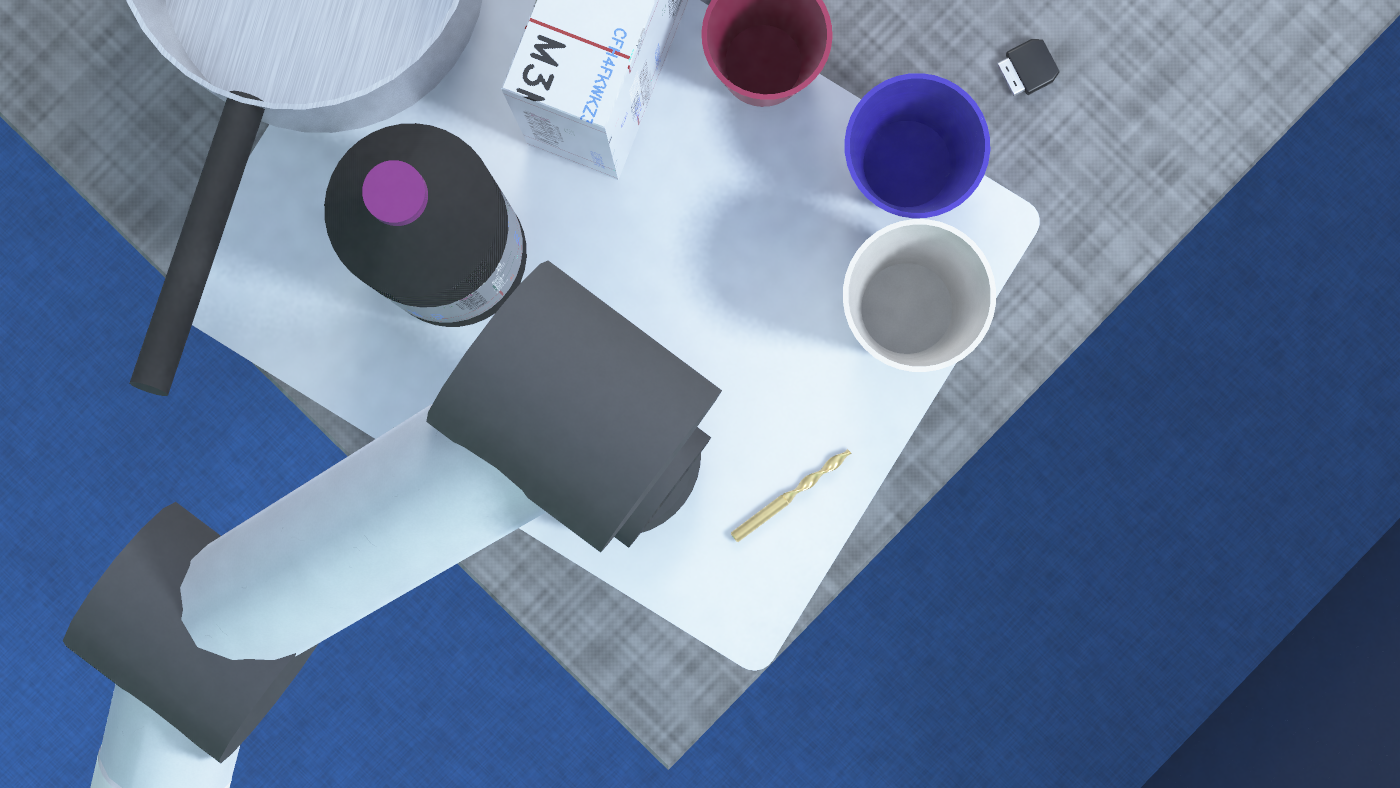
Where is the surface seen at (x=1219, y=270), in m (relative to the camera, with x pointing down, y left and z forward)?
(-0.103, -0.434, 2.330)

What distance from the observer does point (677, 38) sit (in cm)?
164.9

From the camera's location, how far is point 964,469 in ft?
7.623

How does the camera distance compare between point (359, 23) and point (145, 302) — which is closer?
point (359, 23)

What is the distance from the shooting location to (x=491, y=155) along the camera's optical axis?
5.401ft

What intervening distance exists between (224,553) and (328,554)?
60mm

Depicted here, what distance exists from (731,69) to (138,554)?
63.5cm

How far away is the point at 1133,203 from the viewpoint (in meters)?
1.645

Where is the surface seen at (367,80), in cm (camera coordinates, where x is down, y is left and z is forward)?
(-18.5, 19.6, 164.4)

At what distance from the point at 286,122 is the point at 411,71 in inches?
3.81

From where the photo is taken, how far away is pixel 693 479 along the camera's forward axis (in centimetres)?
160.5

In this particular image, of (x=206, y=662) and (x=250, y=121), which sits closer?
(x=206, y=662)

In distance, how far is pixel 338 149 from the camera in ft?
5.402

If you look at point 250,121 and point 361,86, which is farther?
point 361,86

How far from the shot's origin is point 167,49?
1.549 meters

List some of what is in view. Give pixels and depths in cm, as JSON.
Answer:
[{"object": "plug", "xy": [1028, 67], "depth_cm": 163.9}]

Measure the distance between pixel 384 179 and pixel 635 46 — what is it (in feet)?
0.553

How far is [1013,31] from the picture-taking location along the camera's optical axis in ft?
5.411
